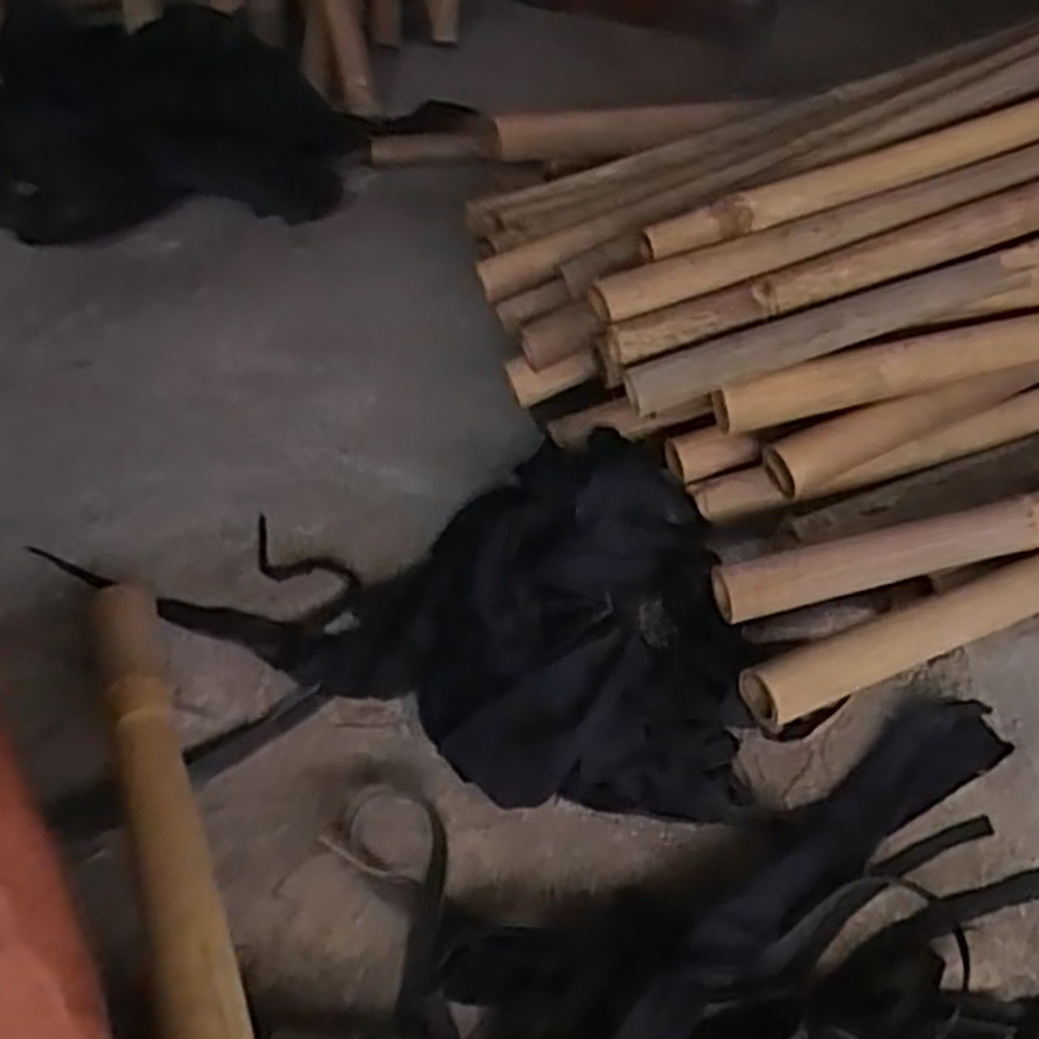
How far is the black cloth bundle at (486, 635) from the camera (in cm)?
58.6
